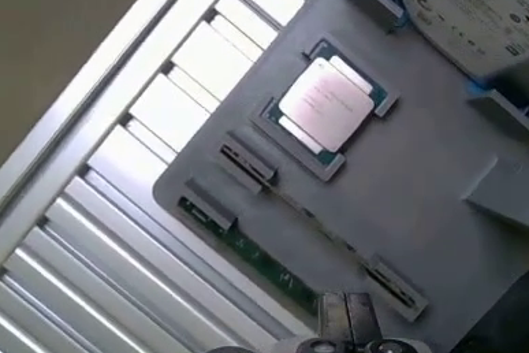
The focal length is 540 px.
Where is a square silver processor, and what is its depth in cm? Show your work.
Location: (326, 104)
Endpoints: (297, 139), (354, 71)
Apparent size = √((354 - 297)² + (139 - 71)²) = 89 px
True size ≈ 4.9 cm
Depth = focal length × true size / apparent size = 540 × 4.9 / 89 = 29.7 cm
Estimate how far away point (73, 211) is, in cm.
32.4
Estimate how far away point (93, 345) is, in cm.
32.7
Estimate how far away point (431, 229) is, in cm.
31.5
